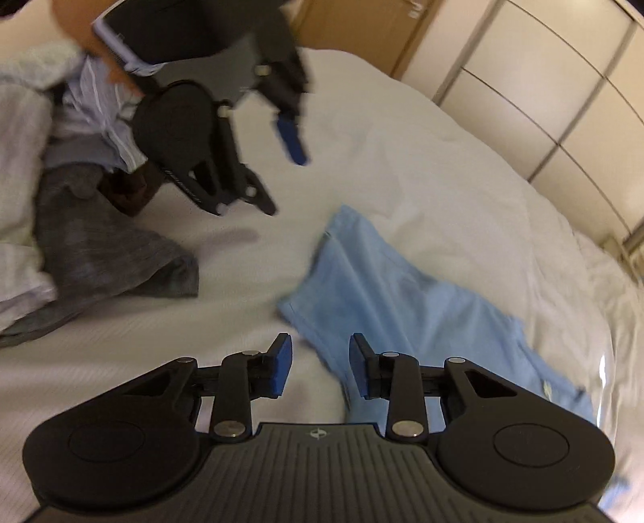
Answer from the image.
Q: What is the distance between the camera and the spot at pixel column 194, row 75?
A: 9.9 cm.
Q: From where this photo was taken, how far away is the spot at pixel column 469, row 127?
A: 163.5 cm.
Q: From the camera's point of view, which is nearer: the spot at pixel column 352, row 27 or the spot at pixel column 467, row 309?
A: The spot at pixel column 467, row 309.
Q: I want to know how far the spot at pixel column 414, row 288 is from the camera.
A: 28.1 cm.
Q: Do you think the spot at pixel column 515, row 278 or the spot at pixel column 562, row 193 is closer to the camera?
A: The spot at pixel column 515, row 278.
